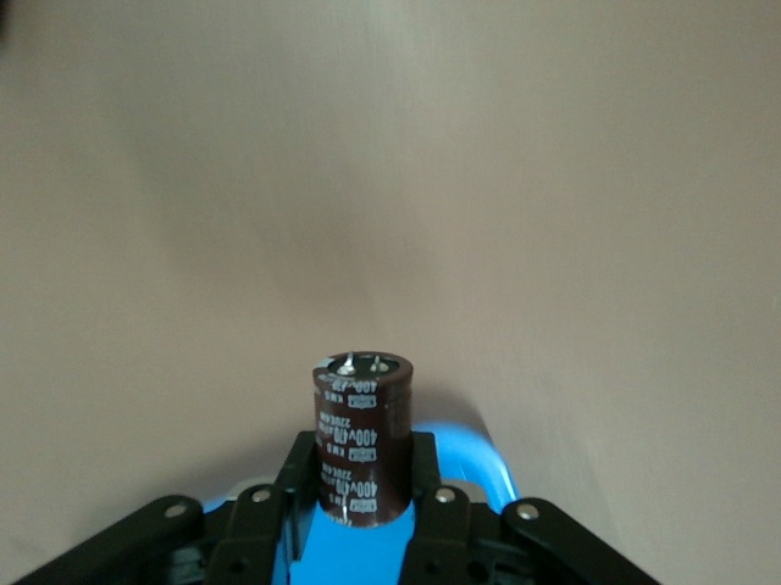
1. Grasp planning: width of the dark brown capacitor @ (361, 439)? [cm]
~2.9 centimetres.
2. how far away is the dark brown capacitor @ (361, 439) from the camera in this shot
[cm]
~13.2 centimetres.
